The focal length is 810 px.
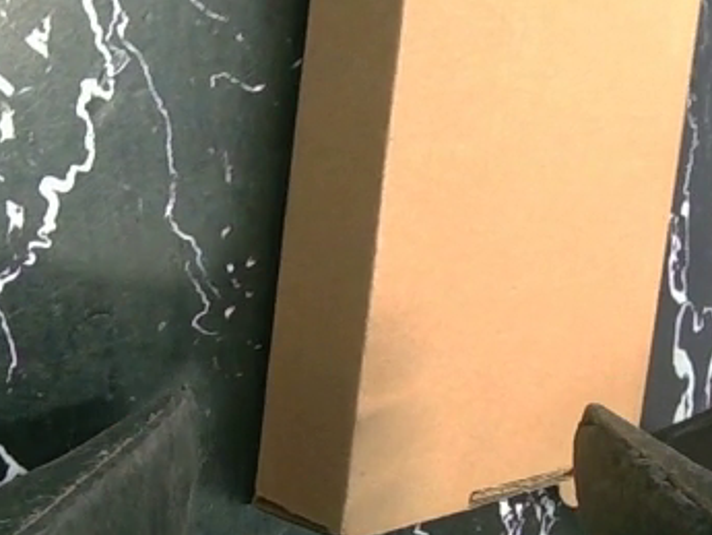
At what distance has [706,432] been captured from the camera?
26.1 centimetres

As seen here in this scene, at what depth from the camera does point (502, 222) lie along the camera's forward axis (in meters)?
0.18

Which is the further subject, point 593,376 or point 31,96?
point 593,376

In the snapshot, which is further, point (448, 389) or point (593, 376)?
point (593, 376)

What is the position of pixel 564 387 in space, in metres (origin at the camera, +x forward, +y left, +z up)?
(0.211, -0.055, -0.032)

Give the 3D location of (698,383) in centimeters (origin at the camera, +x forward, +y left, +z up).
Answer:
(37.4, -16.3, -5.5)

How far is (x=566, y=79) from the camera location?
0.20 metres

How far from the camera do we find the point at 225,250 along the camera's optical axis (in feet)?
0.55

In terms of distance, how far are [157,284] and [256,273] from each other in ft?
0.08

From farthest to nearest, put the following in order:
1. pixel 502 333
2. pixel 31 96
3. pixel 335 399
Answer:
pixel 502 333 > pixel 335 399 > pixel 31 96

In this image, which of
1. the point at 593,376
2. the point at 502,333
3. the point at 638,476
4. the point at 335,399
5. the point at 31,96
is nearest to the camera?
the point at 638,476

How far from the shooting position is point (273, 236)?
0.580 feet

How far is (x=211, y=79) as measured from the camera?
0.16 metres

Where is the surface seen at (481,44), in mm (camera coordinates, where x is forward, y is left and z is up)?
(171, -26, 46)

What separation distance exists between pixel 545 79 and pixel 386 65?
5.1 cm

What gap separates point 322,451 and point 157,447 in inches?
1.70

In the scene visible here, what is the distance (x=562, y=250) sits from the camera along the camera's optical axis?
0.663ft

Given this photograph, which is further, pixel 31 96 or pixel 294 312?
pixel 294 312

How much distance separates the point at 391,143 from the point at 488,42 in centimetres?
3.6

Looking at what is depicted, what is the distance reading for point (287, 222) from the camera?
6.81 inches

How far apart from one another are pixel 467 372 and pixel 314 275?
0.137 ft

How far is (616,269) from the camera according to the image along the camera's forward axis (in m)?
0.22

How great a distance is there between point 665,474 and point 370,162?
0.08 metres
